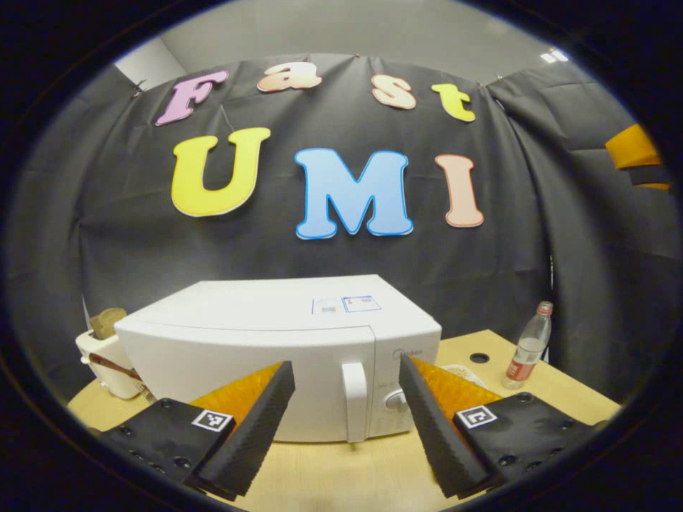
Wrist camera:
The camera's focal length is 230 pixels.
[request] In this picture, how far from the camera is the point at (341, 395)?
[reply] About 21.6 cm.
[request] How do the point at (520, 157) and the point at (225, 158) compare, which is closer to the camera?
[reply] The point at (225, 158) sits closer.
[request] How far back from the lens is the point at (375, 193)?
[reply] 64.9 cm from the camera.
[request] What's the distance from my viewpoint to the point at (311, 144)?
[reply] 62.8 cm.
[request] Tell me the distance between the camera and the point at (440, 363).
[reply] 48.5 cm or so.
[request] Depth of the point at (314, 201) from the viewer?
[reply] Depth: 62.3 cm.
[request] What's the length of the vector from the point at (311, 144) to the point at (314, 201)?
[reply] It comes to 22.1 cm.
